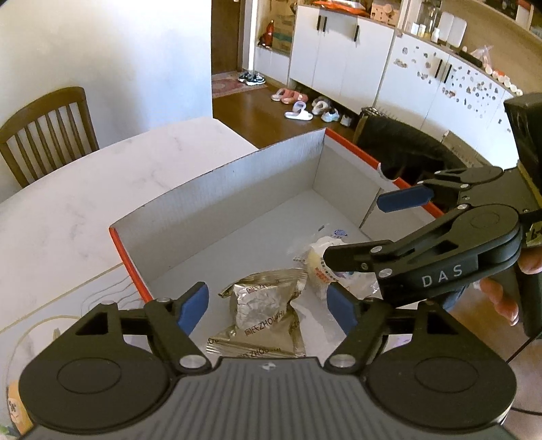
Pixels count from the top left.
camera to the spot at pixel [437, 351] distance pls 5.4 cm.
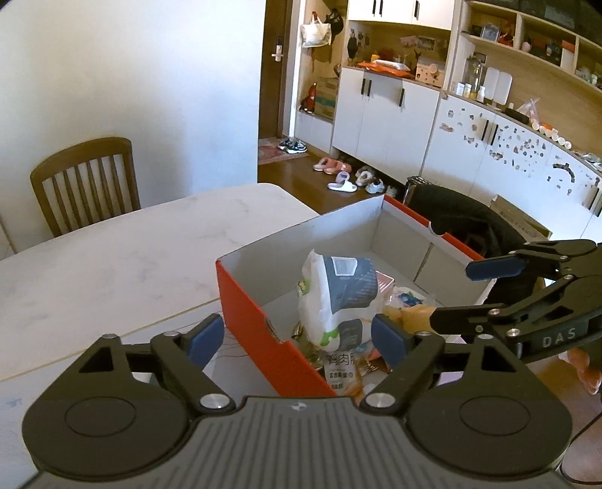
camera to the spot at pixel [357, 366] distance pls 29.0 cm.
